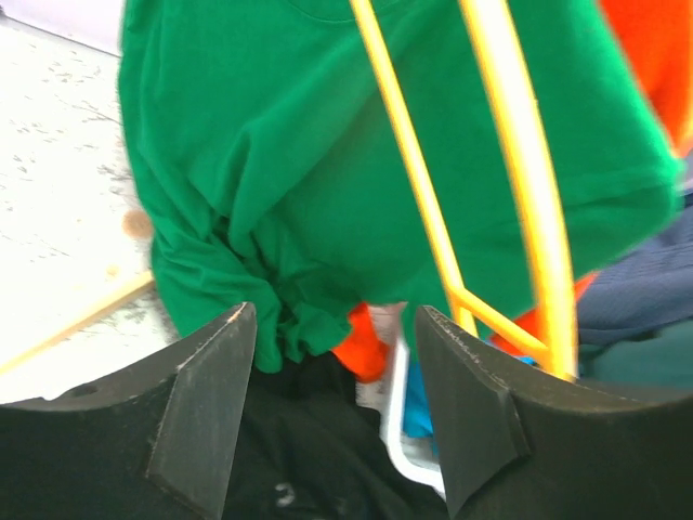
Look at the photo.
Report the distance the black cloth at (311, 460) lies ahead of the fingertips along the gripper's heading. [m]
0.045
Report the distance the orange cloth at (653, 29) lies ahead of the fingertips along the gripper's heading. [m]
0.141
What side-to-side motion aligns the claw with the black cloth at (311, 460)? [m] Positive means right.
-0.027
In order to align with the orange cloth at (653, 29), should the arm translate left or right?
right
